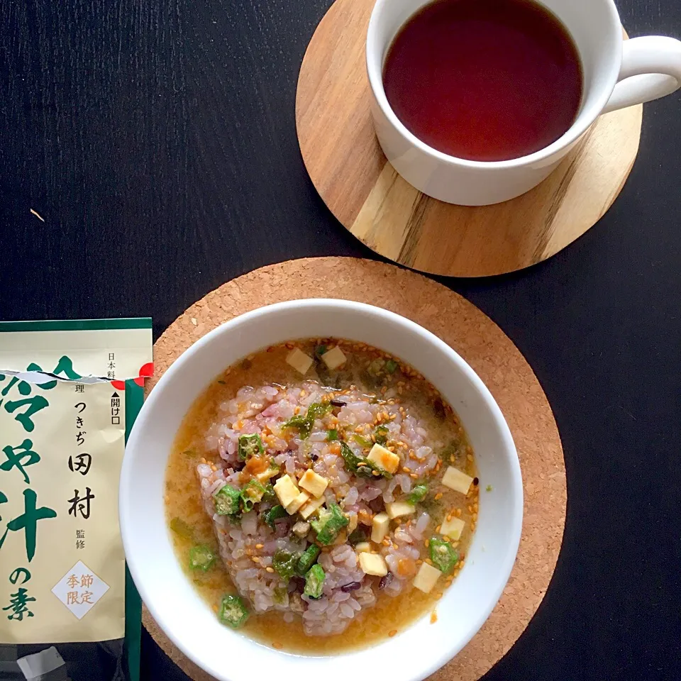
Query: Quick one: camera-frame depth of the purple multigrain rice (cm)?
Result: 42.0 centimetres
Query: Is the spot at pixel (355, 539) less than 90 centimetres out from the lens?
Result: yes
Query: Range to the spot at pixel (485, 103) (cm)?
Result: 41.2 centimetres
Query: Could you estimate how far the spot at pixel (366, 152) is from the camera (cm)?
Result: 43.8 centimetres
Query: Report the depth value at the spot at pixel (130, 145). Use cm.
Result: 46.8 centimetres
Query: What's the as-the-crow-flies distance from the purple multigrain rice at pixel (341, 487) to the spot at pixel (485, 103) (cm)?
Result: 16.3 centimetres
